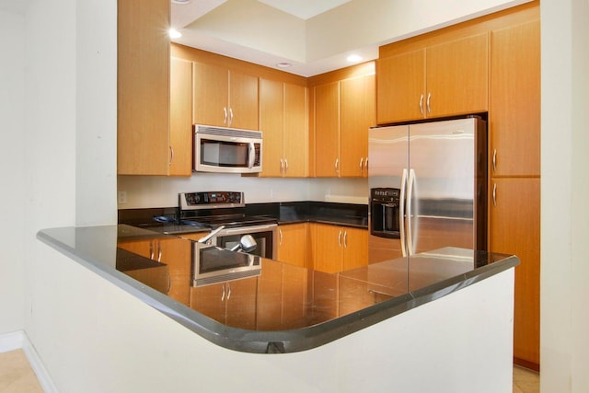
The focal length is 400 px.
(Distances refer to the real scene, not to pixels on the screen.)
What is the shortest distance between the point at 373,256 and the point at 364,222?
0.55 m

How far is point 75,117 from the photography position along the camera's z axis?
6.22 ft

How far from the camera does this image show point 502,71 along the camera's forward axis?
8.91 ft

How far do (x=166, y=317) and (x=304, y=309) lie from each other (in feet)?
1.19

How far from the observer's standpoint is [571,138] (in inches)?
72.3

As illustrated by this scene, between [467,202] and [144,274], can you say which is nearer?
[144,274]

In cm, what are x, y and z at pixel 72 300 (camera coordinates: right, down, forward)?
(-92, 43, 164)

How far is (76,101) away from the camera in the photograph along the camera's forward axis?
1888 millimetres

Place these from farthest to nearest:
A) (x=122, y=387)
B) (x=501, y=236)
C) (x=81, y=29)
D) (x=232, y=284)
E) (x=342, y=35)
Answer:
1. (x=342, y=35)
2. (x=501, y=236)
3. (x=81, y=29)
4. (x=122, y=387)
5. (x=232, y=284)

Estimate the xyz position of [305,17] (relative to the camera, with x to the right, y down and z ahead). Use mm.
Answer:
(103, -1733, 3859)

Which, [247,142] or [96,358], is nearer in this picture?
[96,358]

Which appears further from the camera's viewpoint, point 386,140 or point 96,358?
point 386,140

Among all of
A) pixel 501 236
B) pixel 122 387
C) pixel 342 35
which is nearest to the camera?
pixel 122 387

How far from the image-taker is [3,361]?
2549 mm

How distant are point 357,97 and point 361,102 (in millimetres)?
76

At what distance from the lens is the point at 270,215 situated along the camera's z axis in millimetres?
4352

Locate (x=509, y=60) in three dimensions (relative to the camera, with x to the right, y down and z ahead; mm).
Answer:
(1451, -919, 2684)

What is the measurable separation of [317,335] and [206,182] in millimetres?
3327

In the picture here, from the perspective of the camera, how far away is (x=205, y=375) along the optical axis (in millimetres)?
806

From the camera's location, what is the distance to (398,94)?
3320mm

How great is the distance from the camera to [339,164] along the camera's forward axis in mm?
4062

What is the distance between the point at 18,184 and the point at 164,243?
184cm

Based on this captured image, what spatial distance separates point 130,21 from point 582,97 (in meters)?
2.27
